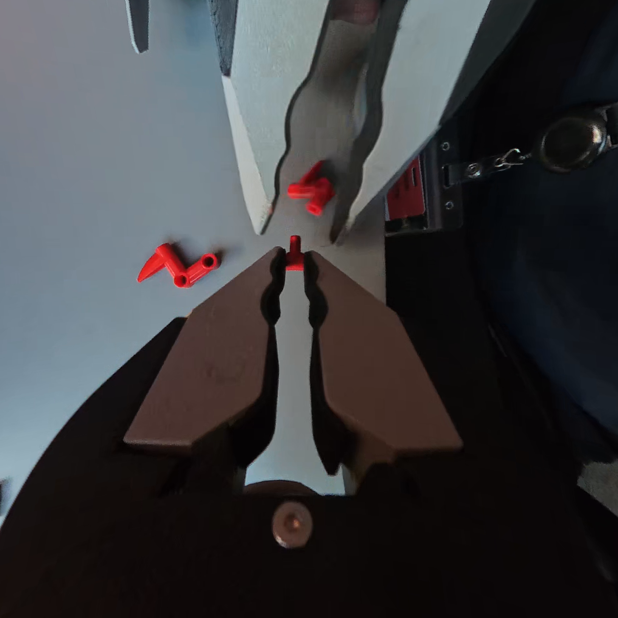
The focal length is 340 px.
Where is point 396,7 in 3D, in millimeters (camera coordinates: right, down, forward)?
(25, -88, 94)

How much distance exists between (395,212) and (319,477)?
17.7 cm

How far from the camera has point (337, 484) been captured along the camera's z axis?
0.17m

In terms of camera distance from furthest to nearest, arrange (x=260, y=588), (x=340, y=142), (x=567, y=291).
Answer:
(x=567, y=291) > (x=340, y=142) > (x=260, y=588)

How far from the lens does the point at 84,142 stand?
0.544 ft

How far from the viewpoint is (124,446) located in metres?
0.07

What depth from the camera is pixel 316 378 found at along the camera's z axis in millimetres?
80

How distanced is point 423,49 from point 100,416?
0.428 feet

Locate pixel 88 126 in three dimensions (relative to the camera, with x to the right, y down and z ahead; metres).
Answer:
(-0.113, -0.094, 0.165)

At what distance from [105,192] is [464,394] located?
0.18 meters

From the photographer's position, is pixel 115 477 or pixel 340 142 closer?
pixel 115 477

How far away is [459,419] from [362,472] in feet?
0.07

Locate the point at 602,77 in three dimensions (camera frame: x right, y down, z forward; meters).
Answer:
(0.145, -0.115, 0.166)

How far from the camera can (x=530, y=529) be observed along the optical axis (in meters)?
0.06

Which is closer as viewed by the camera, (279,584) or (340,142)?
(279,584)

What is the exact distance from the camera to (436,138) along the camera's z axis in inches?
8.85

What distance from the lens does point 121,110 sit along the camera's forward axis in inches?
6.50

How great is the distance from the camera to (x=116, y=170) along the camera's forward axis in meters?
0.17

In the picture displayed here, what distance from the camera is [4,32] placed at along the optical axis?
6.42 inches

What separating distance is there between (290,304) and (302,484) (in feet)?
0.28

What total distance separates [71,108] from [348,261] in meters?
0.16

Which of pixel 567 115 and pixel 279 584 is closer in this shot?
pixel 279 584

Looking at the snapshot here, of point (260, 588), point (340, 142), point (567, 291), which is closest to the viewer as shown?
point (260, 588)
